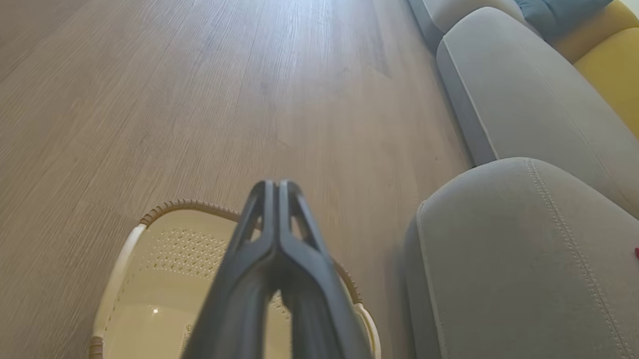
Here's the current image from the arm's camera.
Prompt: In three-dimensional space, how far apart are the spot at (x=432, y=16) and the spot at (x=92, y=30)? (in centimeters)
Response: 155 cm

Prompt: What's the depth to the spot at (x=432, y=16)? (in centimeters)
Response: 179 cm

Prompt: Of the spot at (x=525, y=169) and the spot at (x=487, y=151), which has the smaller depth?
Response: the spot at (x=525, y=169)

